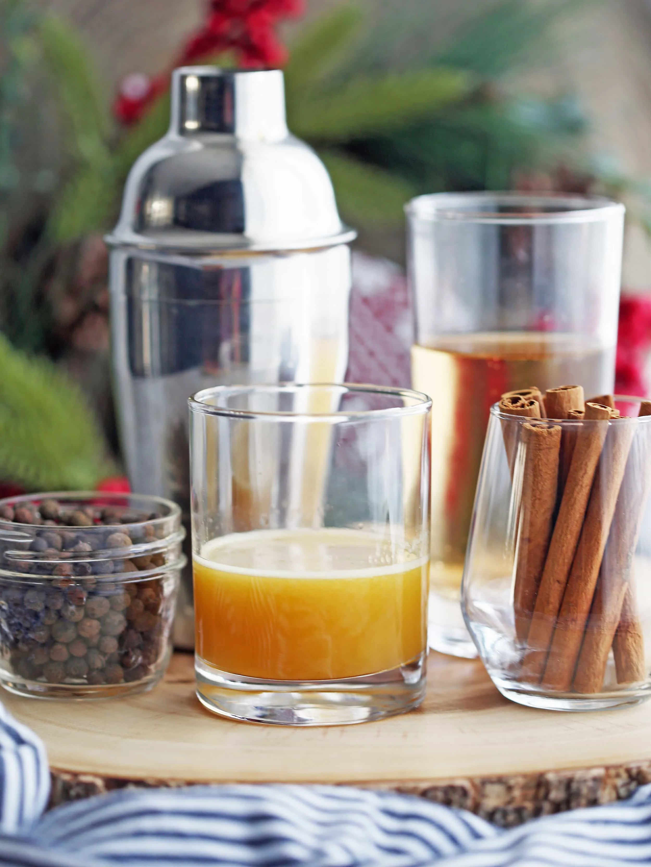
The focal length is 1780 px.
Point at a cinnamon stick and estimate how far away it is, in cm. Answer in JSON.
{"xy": [565, 541], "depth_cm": 54.8}
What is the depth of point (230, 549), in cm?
55.9
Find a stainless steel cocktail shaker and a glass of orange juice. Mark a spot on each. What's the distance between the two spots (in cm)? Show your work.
Stainless steel cocktail shaker: pixel (220, 271), depth ~ 59.3 cm
Glass of orange juice: pixel (310, 550), depth ~ 55.7 cm
Difference in the image plane ~ 9.6 cm
Depth difference = 59.3 - 55.7 = 3.6 cm
Distance = sqrt(difference in the image plane**2 + depth difference**2) = sqrt(9.6**2 + 3.6**2) = 10.3 cm
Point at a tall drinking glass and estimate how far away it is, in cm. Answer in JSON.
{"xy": [500, 338], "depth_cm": 61.4}
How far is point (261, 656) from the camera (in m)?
0.544
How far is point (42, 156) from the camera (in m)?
0.905
